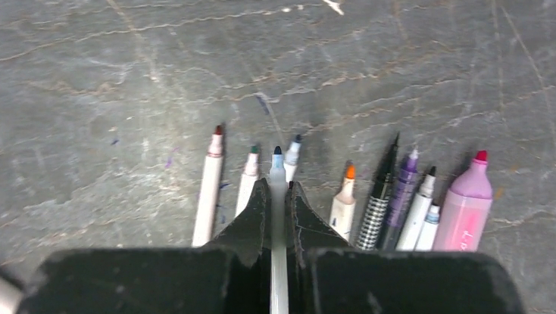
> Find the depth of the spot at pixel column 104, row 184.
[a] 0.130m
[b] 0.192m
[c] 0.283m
[b]
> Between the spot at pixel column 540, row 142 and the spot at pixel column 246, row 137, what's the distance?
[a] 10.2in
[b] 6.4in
[b]
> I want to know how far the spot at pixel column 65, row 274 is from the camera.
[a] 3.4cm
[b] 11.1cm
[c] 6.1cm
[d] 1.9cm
[a]
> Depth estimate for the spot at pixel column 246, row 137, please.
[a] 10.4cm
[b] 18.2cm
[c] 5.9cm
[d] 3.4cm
[b]
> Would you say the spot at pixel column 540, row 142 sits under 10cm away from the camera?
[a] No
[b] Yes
[a]
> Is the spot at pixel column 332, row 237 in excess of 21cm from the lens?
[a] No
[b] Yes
[a]
